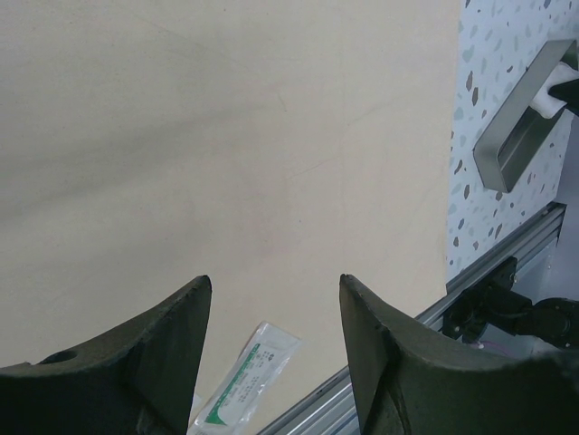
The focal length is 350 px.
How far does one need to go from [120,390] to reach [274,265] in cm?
22.7

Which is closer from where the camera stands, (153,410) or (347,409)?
(153,410)

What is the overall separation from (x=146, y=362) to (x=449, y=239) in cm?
45.6

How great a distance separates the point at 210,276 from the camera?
0.856 ft

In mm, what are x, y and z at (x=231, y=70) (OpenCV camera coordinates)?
(-41, -95, 222)

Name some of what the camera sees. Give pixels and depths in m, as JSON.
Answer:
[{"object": "tray", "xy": [517, 136], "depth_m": 0.458}, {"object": "big tan square sheet", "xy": [227, 136], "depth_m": 0.235}]

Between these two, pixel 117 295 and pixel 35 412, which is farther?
pixel 117 295

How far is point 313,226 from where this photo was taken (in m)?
0.31

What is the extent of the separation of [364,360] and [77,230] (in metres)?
0.18

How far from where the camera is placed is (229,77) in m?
0.22

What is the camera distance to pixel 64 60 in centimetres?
17.2

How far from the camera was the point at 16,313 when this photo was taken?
19.4cm

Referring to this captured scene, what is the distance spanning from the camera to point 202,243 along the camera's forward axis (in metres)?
0.25

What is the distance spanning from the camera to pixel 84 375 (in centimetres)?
5.6

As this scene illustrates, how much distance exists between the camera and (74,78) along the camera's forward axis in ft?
0.58

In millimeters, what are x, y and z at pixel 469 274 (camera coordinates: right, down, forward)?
(266, 81, 533)

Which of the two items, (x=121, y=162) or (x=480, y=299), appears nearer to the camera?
(x=121, y=162)

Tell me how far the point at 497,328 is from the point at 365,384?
0.58 meters
